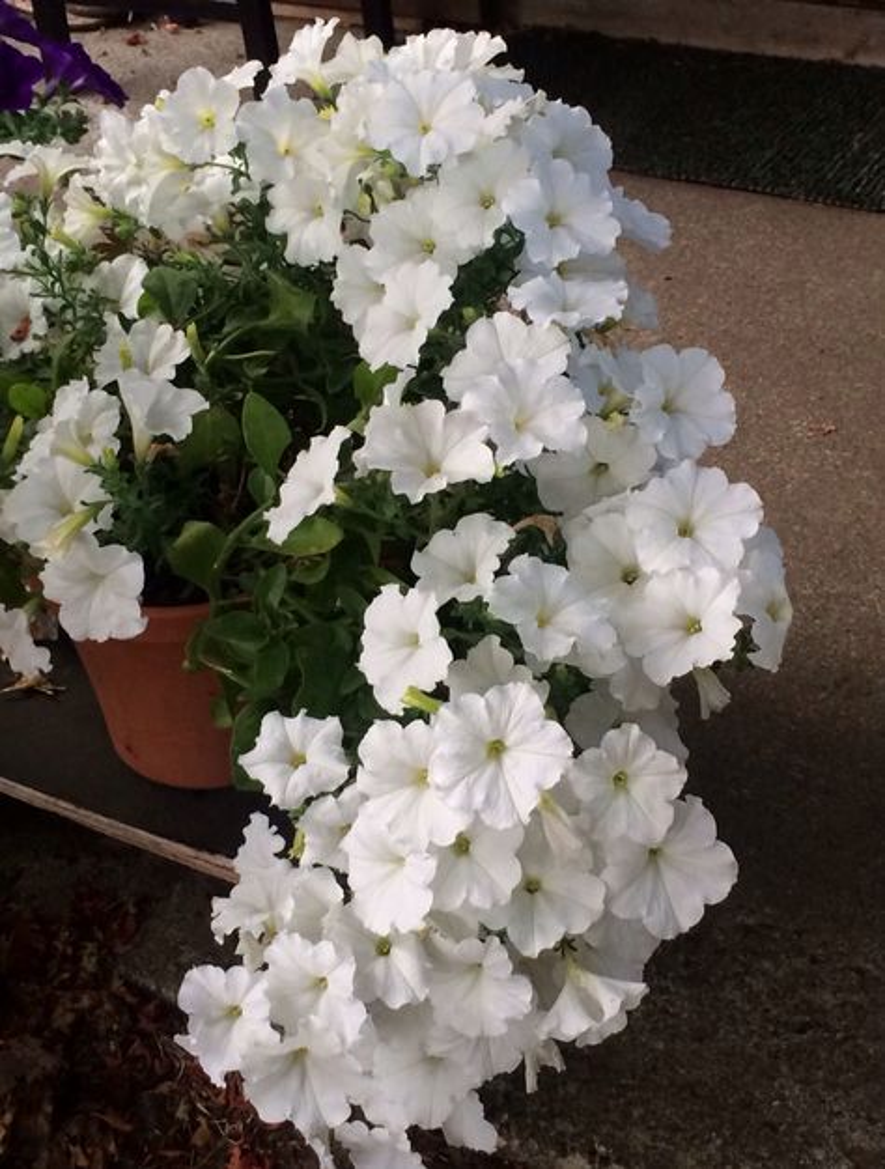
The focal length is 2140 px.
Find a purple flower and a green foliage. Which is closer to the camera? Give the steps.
Purple flower: pixel (77, 71), depth ≈ 133.7 cm
Green foliage: pixel (264, 432), depth ≈ 116.3 cm
Depths: 116.3 < 133.7
Closer to the camera: green foliage
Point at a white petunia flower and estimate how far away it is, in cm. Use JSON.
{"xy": [497, 753], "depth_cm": 102.6}
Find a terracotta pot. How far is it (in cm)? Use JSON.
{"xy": [159, 701], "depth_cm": 133.0}
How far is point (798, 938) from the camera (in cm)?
149.9
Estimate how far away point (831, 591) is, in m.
1.80
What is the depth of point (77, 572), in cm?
112.7
